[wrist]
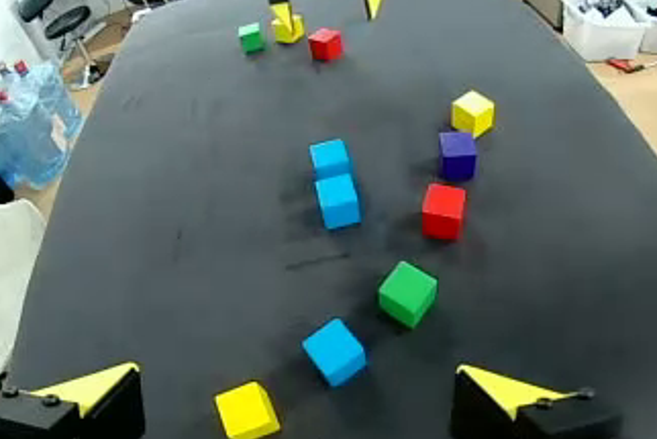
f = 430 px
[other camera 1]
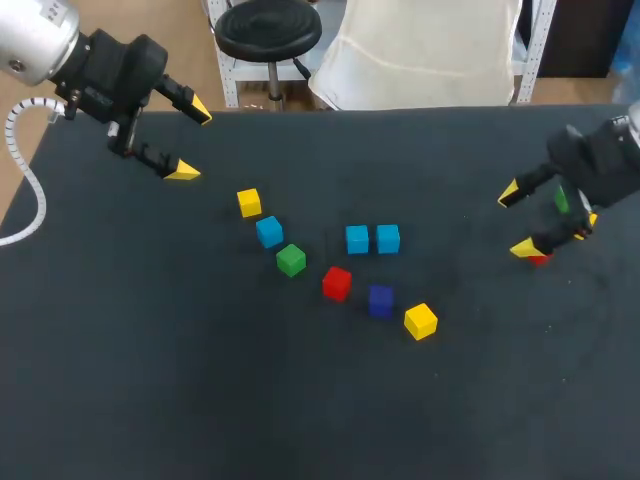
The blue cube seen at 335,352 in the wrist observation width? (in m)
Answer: about 0.033 m
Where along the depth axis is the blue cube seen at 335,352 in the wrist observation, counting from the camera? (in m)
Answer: about 0.266 m
